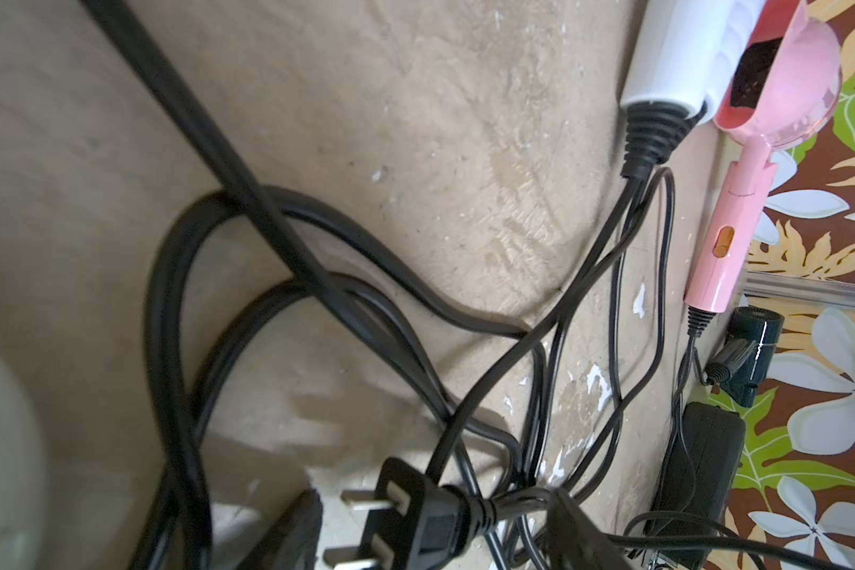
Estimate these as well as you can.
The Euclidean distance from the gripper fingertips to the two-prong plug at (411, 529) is 1.2 centimeters.
